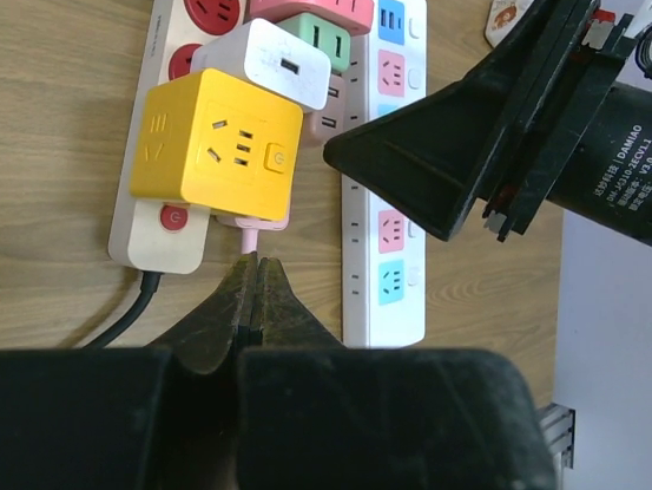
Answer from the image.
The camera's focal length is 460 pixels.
Input: width of the yellow outlet at (218,138) (centimetres)?
Output: 7.7 centimeters.
Input: What's the camera's distance to the yellow outlet at (218,138) (centimetres)?
Output: 20.0 centimeters.
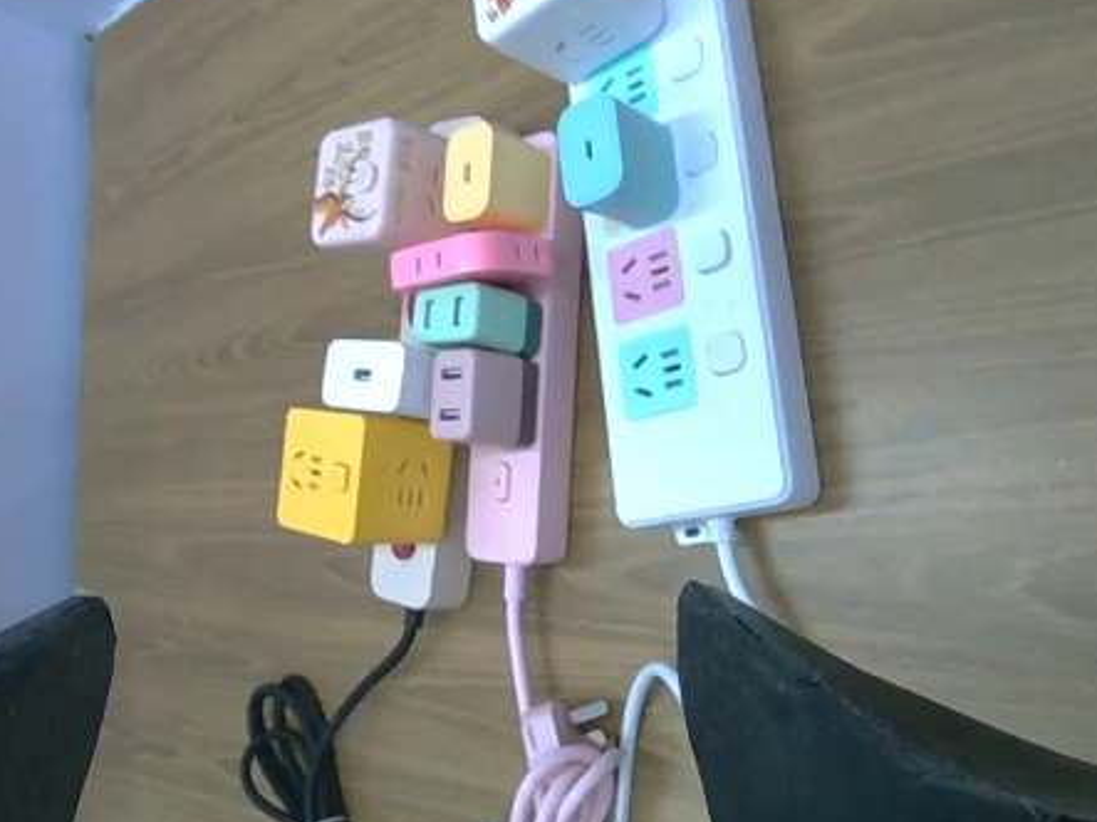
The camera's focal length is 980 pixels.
Input: width of the teal plug at (615,149) (centimetres)?
Output: 4.4 centimeters.
Input: What's the camera's distance to the pink power strip at (516,521) (centimetres)?
Output: 45.5 centimeters.
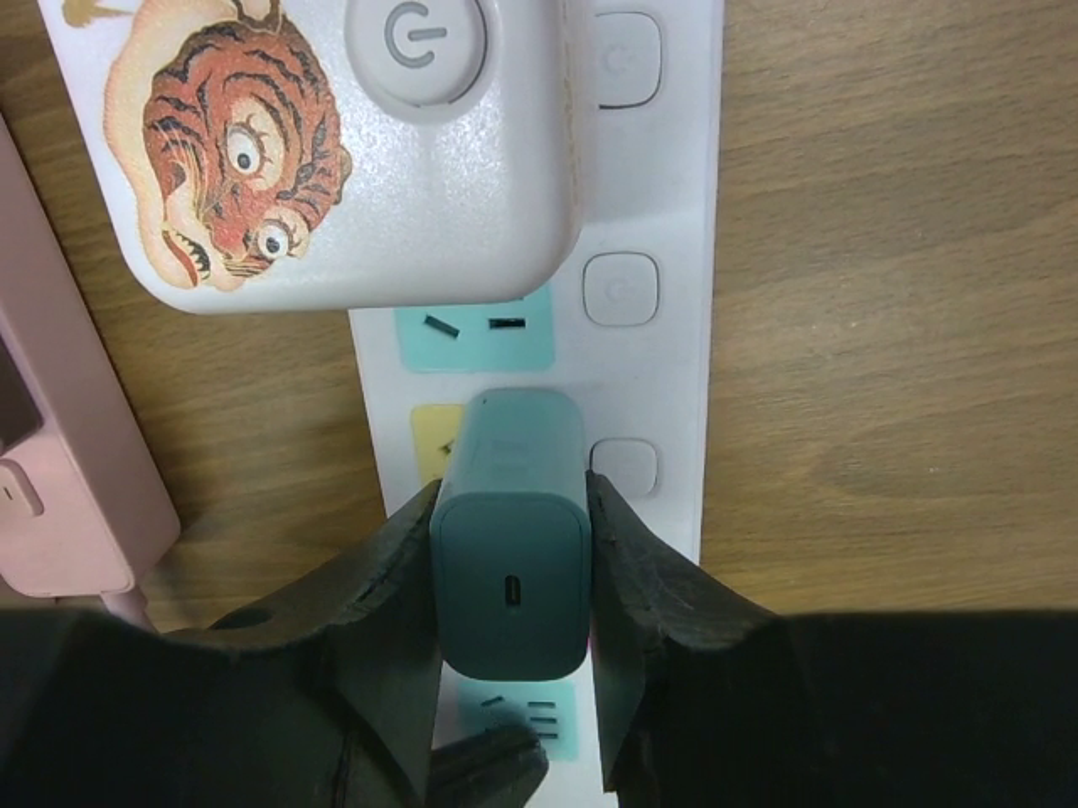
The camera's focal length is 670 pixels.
Input: What's the camera's distance to the long pink power strip at (88,514) (centimetres)?
Output: 18.2 centimeters.
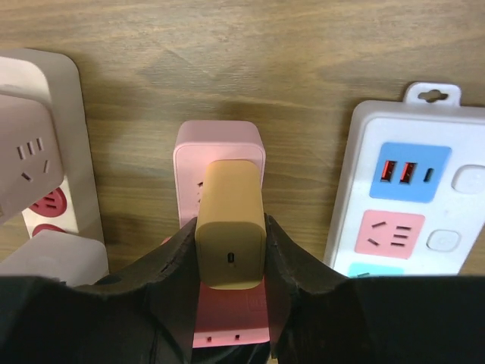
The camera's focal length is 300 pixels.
Input: What's the camera's distance to the mustard-yellow block-shaped plug (centimetres)?
Output: 11.2 centimeters.
